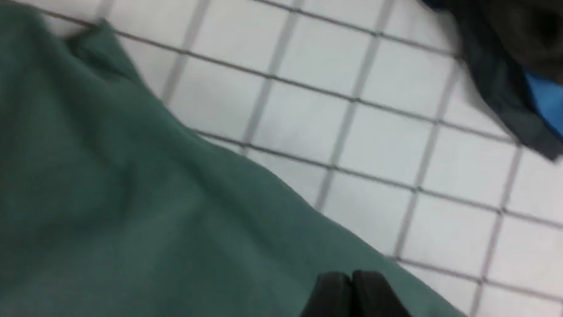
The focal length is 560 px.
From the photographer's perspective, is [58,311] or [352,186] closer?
[58,311]

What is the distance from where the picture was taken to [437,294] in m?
0.281

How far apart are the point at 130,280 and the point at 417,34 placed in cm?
18.9

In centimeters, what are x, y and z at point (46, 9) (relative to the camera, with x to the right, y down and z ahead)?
(-11.9, -7.6, 30.2)

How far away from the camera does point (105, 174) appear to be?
0.269 metres

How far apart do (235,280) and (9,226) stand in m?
0.102

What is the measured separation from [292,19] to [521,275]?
18.0cm

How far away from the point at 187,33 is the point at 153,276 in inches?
4.89

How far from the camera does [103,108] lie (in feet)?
0.885

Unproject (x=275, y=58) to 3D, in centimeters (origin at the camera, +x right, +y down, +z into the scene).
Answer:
(-0.3, -5.2, 29.7)

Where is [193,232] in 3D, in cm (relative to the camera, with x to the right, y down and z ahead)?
(-4.1, 3.5, 27.1)

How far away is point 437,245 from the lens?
0.932ft

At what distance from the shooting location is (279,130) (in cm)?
29.2

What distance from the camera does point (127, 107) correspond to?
0.268 meters

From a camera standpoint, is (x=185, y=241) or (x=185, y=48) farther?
(x=185, y=48)

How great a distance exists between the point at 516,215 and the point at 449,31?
104 mm

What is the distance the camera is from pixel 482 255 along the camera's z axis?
0.928ft

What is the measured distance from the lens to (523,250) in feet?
0.928

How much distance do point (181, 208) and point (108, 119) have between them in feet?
0.173

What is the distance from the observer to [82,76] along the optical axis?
277 mm

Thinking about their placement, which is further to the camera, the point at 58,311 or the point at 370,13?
the point at 370,13
